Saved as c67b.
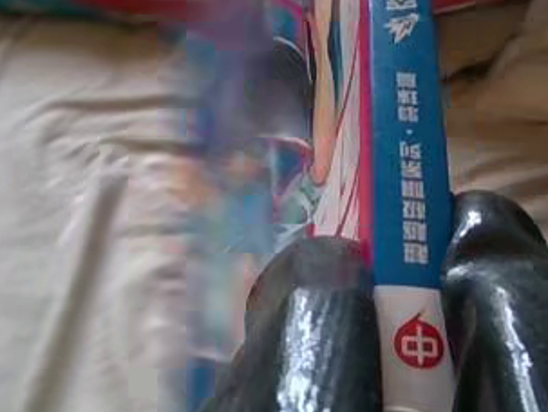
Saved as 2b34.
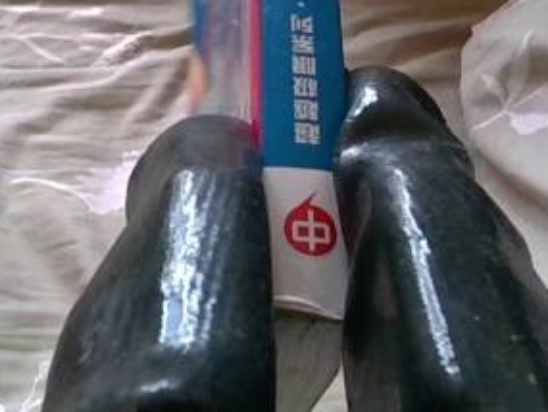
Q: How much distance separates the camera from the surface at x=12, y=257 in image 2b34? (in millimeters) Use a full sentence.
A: Measured from the camera, the surface at x=12, y=257 in image 2b34 is 502 mm away.
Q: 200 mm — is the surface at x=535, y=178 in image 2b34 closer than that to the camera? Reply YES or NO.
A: NO
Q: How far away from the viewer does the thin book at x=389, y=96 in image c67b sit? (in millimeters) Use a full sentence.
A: The camera is separated from the thin book at x=389, y=96 in image c67b by 96 mm.
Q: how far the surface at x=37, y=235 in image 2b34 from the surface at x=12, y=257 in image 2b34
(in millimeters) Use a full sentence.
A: Measured in 3D, the distance from the surface at x=37, y=235 in image 2b34 to the surface at x=12, y=257 in image 2b34 is 22 mm.
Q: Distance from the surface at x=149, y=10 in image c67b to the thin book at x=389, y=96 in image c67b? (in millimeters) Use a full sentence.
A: The surface at x=149, y=10 in image c67b lies at a distance from the thin book at x=389, y=96 in image c67b of about 814 mm.
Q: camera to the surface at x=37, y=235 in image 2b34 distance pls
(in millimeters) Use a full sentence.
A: In camera coordinates, the surface at x=37, y=235 in image 2b34 has a depth of 514 mm.
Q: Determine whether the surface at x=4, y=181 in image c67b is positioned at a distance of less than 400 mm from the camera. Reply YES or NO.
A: NO
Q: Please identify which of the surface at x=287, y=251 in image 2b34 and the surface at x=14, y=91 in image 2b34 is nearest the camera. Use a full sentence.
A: Of the surface at x=287, y=251 in image 2b34 and the surface at x=14, y=91 in image 2b34, the shallower in depth is the surface at x=287, y=251 in image 2b34.
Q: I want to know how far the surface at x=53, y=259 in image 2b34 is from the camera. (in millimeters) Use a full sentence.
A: The distance between the camera and the surface at x=53, y=259 in image 2b34 comes out to 502 mm.
